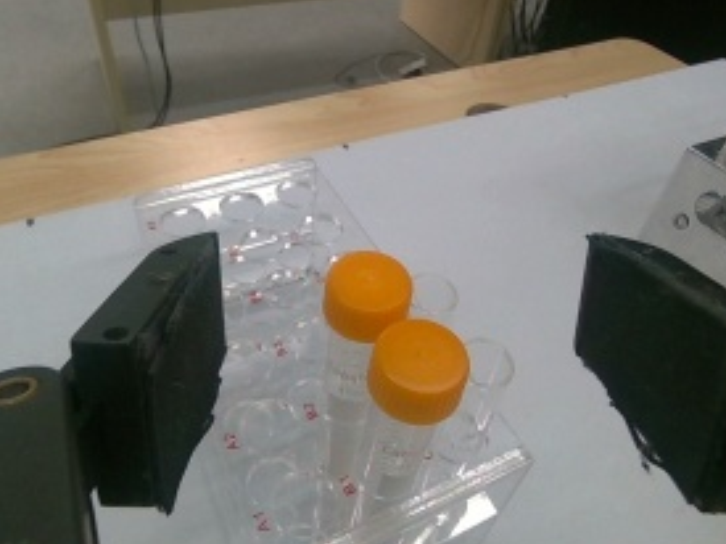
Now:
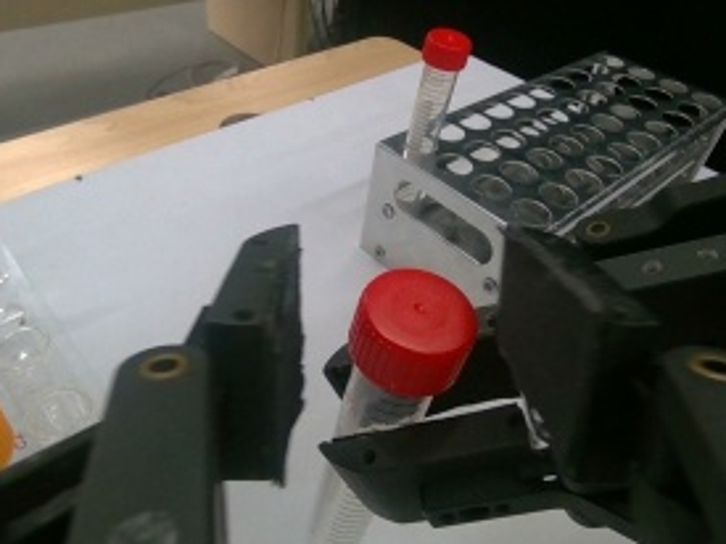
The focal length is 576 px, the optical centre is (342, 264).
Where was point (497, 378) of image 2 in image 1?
moved
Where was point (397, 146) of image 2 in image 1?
[710, 152]
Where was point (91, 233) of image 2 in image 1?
[359, 200]
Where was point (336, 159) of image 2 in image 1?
[596, 161]
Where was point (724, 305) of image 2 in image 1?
out of view
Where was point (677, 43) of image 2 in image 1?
out of view
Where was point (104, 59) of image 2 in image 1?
[300, 41]
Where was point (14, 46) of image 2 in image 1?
[223, 22]
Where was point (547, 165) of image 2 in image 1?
out of view
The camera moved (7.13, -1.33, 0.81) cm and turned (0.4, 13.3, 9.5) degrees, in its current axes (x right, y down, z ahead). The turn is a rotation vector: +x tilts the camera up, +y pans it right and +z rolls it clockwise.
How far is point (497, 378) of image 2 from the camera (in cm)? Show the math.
Same point in image 1: it moved, so can't triangulate
Estimated depth ≈ 13.0 cm
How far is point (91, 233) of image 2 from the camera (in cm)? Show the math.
Same point in image 1: (359, 200)
Lens distortion: small
With the camera's turn undone = (359, 200) rotated by (-0.4, -13.3, -9.5) degrees = (213, 212)
Disparity in x = 213 - 91 = 122 px
Pixels from centre = 213 - 342 = -129 px
Depth = (focal length · move right - pixels from centre · move ahead) / disparity = (576 · 7.13 - (-129) · 0.81) / 122 = (4106.88 - (-104.49)) / 122 = 4211.37 / 122 = 34.5 cm
